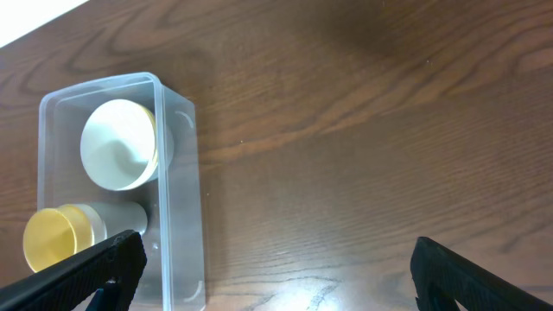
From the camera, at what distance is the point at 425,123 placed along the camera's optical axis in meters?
0.32

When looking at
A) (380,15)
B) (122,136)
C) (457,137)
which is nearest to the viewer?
(457,137)

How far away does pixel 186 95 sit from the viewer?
1.351ft

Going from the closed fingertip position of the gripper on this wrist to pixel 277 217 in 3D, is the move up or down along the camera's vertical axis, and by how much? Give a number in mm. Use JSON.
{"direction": "down", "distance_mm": 46}

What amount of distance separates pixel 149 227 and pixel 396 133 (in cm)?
36.4

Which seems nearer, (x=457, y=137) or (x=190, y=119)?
(x=457, y=137)

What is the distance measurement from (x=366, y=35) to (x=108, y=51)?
1.324 ft

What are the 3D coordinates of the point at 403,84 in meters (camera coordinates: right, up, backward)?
(0.153, 0.083, -0.331)

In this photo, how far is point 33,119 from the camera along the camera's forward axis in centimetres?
49.5

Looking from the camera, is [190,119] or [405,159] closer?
[405,159]

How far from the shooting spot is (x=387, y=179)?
0.33 metres

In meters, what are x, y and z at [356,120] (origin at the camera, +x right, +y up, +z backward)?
(0.101, 0.041, -0.343)

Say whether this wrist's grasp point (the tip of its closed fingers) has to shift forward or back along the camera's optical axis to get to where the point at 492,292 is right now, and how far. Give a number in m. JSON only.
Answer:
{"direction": "back", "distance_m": 0.036}

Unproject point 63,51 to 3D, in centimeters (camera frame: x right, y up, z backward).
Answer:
(-36.8, 18.0, -48.5)

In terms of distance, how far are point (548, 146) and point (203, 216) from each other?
0.41m

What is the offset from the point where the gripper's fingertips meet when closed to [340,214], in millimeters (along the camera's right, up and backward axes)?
(81, -38, -246)

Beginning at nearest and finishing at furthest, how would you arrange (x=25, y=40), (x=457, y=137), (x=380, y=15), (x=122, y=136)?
(x=457, y=137) → (x=380, y=15) → (x=122, y=136) → (x=25, y=40)

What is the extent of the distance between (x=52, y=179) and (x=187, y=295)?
8.78 inches

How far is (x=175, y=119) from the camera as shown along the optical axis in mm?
351

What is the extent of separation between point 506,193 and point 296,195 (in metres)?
0.23

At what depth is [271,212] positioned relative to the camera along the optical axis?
1.195 ft

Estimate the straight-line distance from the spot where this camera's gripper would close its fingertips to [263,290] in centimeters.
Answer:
30.0

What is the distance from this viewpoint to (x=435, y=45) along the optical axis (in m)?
0.32

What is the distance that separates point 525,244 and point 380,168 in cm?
16.0

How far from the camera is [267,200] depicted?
0.37 meters

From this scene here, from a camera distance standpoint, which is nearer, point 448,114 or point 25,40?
point 448,114

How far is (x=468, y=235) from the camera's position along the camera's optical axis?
0.990 feet
